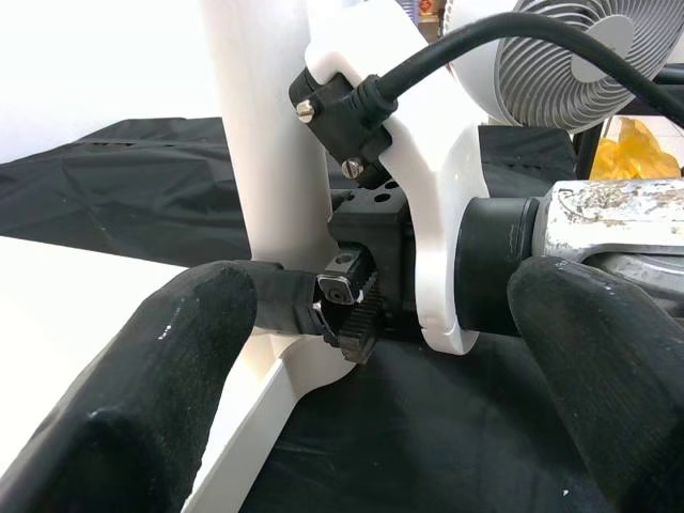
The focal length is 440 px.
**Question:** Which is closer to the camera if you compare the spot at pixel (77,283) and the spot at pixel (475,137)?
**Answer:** The spot at pixel (475,137).

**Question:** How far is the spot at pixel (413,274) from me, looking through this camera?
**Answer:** 0.14 m.

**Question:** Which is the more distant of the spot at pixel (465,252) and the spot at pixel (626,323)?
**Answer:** The spot at pixel (465,252).

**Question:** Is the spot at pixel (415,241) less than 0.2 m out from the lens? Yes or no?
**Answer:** Yes.

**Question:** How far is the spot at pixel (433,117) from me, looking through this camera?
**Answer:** 0.11 m.

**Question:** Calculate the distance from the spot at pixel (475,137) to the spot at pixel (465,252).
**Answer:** 0.03 m.

